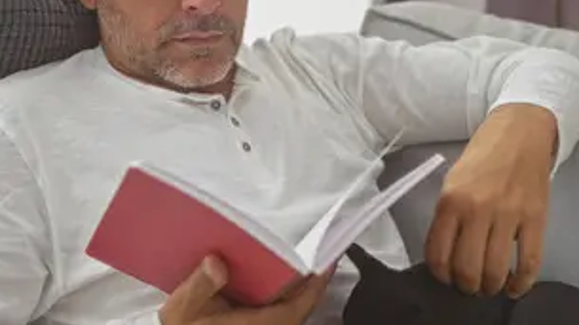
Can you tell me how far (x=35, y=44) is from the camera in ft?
3.86

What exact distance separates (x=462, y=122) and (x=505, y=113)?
0.12 meters

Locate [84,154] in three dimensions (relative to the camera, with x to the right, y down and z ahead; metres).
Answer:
(-0.22, -0.01, 1.08)

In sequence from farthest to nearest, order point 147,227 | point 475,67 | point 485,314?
point 475,67
point 485,314
point 147,227

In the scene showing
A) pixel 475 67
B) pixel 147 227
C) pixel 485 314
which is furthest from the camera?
pixel 475 67

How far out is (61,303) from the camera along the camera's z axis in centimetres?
108

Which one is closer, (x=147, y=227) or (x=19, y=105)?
(x=147, y=227)

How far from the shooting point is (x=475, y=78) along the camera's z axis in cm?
128

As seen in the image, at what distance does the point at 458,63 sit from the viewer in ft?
4.27

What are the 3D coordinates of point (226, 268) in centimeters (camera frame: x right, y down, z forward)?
(-5, 9, 89)

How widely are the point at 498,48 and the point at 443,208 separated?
1.20ft

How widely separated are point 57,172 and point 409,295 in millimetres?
381

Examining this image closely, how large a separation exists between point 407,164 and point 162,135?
369mm

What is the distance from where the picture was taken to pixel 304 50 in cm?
133

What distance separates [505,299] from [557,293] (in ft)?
0.24

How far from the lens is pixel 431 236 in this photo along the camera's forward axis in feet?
3.42

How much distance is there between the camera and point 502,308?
1.03 meters

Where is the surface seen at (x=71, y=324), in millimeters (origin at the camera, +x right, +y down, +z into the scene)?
(-227, 167, 1074)

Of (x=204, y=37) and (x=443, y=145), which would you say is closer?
(x=204, y=37)

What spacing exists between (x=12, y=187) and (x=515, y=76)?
1.97ft

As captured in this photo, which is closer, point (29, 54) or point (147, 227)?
point (147, 227)

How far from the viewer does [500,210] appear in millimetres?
1048

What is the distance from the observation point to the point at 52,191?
3.46 feet
